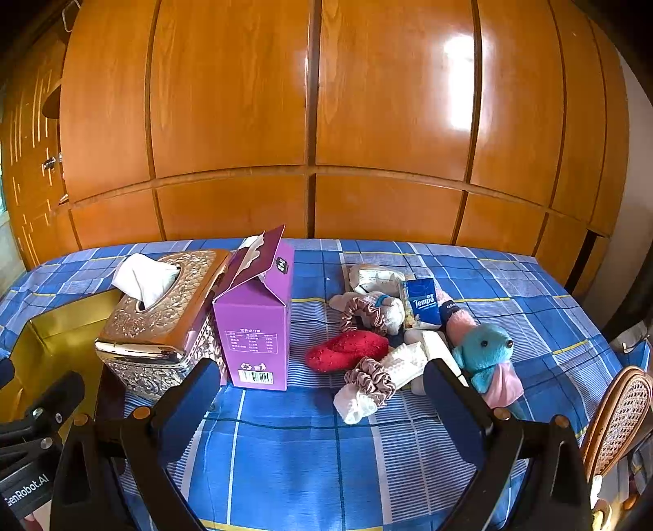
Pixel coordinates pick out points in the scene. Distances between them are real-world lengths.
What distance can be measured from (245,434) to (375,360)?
0.151 metres

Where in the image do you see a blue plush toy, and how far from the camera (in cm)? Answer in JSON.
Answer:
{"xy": [486, 351], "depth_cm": 22.3}

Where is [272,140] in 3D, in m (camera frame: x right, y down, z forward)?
(-0.100, -0.298, 0.449)

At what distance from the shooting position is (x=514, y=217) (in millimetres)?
548

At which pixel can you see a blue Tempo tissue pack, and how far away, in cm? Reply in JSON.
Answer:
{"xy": [425, 304], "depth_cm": 31.4}

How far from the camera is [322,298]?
373 mm

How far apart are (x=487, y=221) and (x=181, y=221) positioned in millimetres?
799

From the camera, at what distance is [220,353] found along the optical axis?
0.221 m

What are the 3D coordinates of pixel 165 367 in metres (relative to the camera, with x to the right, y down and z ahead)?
(-0.124, 0.065, 0.164)

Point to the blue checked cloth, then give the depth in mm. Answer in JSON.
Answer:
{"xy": [286, 449], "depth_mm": 190}

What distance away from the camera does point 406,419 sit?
0.217m

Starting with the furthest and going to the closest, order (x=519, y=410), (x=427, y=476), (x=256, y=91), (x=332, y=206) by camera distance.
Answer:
(x=332, y=206), (x=256, y=91), (x=519, y=410), (x=427, y=476)

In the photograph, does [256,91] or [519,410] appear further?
[256,91]

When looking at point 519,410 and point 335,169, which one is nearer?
point 519,410

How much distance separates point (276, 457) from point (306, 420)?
49mm

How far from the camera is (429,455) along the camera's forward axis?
182 millimetres

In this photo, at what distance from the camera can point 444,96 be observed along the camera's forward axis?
0.386m

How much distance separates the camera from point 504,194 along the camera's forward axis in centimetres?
51.4

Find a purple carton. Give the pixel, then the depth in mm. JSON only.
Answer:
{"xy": [257, 327], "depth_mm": 194}

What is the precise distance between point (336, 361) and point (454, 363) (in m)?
0.132

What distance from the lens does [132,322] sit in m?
0.175
